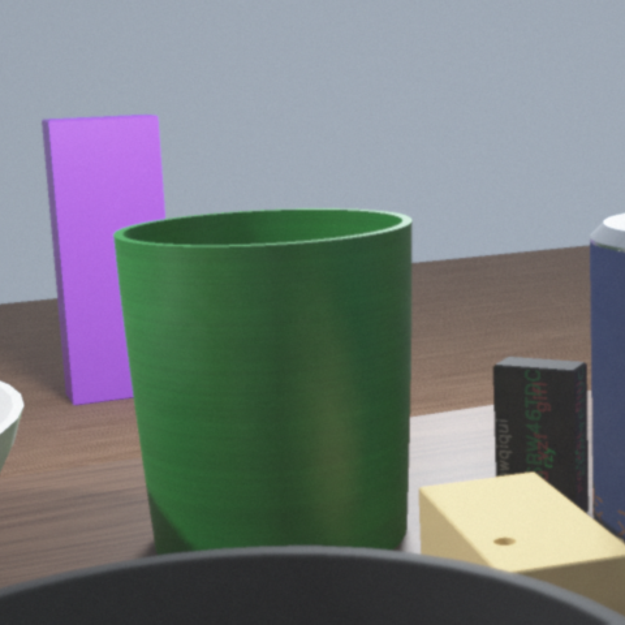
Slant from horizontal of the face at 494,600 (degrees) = 90
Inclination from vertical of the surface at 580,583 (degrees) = 0
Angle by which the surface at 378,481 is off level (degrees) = 86
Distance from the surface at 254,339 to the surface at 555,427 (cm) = 11.3
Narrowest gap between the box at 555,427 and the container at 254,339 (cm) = 2.8
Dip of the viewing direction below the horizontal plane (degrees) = 11
